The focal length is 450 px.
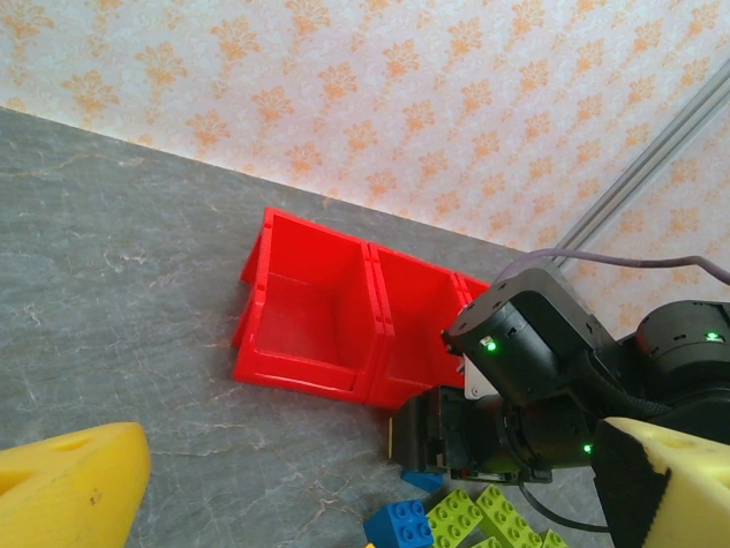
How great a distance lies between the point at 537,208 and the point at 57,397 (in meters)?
0.851

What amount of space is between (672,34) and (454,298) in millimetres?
591

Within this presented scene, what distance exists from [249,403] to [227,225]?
0.242 meters

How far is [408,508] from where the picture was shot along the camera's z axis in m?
0.340

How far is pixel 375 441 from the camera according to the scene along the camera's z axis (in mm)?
418

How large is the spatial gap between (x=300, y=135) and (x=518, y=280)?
476 mm

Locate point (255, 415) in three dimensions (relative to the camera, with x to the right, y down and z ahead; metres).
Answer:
(-0.092, 0.119, 0.378)

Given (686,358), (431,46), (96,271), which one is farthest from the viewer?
(431,46)

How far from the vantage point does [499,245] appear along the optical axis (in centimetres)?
91.2

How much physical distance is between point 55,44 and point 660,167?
987 millimetres

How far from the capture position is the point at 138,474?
93mm

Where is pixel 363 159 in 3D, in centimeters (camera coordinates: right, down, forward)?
(-0.2, -18.2, 72.2)

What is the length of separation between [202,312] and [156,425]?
4.88 inches

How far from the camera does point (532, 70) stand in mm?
699

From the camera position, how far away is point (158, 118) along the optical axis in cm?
58.8

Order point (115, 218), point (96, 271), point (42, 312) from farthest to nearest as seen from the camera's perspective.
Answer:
point (115, 218) > point (96, 271) > point (42, 312)

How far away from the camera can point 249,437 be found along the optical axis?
1.189 ft

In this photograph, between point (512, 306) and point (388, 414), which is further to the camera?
point (388, 414)

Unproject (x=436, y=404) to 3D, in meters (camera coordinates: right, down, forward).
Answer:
(0.055, 0.100, 0.348)

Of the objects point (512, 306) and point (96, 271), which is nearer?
point (512, 306)

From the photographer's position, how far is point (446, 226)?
2.860ft

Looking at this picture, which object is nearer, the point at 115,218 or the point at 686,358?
the point at 686,358

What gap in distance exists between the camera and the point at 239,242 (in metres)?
0.531
